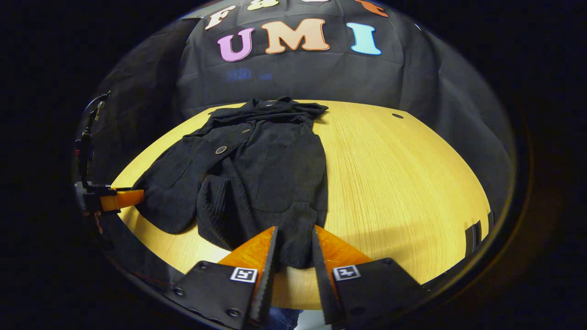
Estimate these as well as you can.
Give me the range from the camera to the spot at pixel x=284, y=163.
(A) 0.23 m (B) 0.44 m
A
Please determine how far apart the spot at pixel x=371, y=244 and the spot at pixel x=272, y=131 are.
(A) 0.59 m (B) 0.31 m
B
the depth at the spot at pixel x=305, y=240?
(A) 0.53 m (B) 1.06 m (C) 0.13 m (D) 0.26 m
C
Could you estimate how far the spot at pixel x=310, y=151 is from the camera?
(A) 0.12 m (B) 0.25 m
B
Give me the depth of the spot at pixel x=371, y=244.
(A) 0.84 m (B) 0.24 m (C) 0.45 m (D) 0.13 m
D
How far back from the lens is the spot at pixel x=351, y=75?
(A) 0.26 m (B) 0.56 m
B
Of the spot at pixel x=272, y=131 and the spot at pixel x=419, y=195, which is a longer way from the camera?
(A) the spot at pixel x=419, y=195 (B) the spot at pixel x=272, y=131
B
